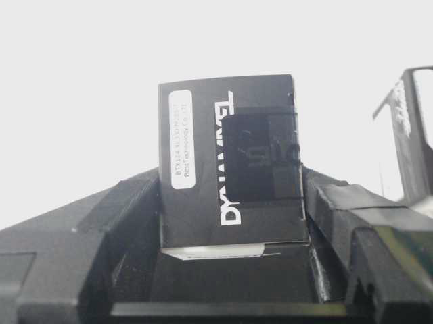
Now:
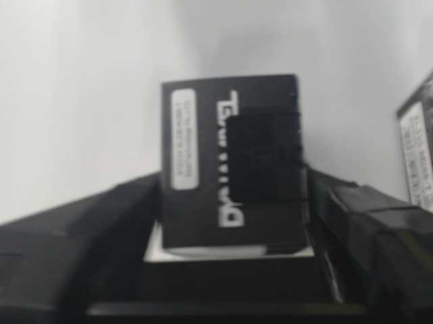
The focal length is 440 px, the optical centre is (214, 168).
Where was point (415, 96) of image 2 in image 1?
[387, 98]
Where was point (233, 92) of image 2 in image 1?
[229, 93]
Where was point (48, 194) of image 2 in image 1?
[67, 179]
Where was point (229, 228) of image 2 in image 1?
moved
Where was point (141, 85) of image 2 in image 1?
[150, 86]
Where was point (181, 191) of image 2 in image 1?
moved
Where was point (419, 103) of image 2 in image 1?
[388, 105]
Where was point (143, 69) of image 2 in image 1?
[152, 72]
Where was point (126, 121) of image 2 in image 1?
[137, 117]
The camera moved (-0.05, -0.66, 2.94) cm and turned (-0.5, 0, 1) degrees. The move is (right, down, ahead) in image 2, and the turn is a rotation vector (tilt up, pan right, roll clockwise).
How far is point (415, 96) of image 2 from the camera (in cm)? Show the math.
Same point in image 1: (387, 98)
Lens distortion: small
Corrected for the turn = (387, 98) rotated by (0.5, 0, -1) degrees = (386, 91)
Parallax in x = 386 - 415 = -29 px
Pixels from centre = 386 - 214 = 172 px
Depth = (focal length * move right - pixels from centre * move ahead) / parallax = (440 * (-0.05) - 172 * 2.94) / (-29) = (-22 - 505.68) / (-29) = -527.68 / (-29) = 18.2 cm
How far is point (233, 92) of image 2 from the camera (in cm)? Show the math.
Same point in image 1: (229, 93)
Lens distortion: small
Corrected for the turn = (229, 93) rotated by (0.5, 0, -1) degrees = (228, 89)
Parallax in x = 228 - 233 = -5 px, too small to triangulate
Estimated depth ≈ 14.4 cm
